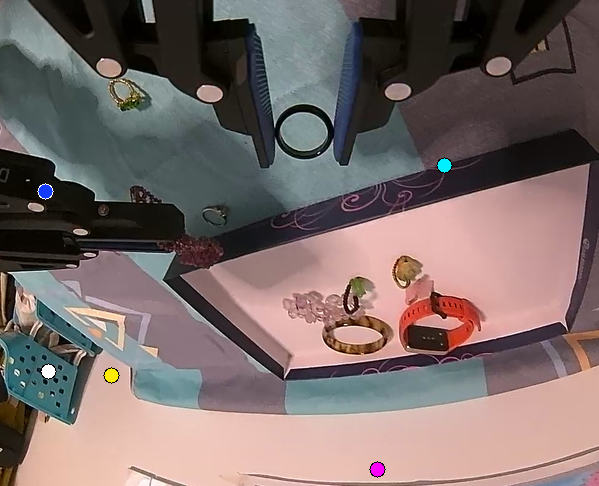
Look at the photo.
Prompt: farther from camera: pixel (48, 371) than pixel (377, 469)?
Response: yes

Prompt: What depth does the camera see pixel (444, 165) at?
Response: 17.1 cm

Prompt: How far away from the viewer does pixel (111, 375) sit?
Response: 70.0 cm

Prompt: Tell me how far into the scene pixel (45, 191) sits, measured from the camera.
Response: 9.7 cm

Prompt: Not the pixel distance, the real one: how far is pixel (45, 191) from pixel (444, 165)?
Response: 19.2 cm

